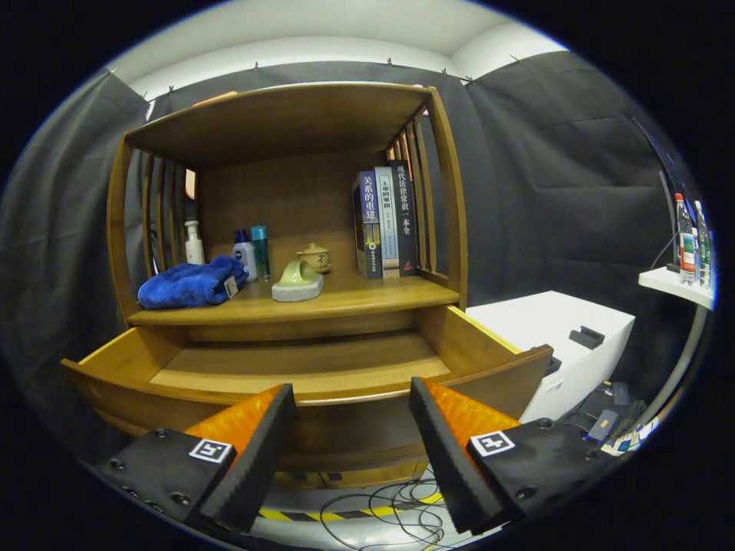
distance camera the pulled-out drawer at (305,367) 37.6 centimetres
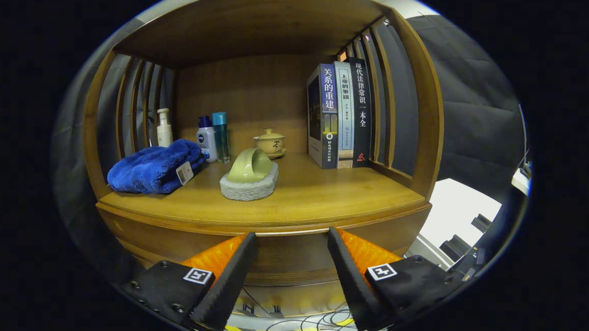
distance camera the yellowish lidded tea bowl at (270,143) 40.6 centimetres
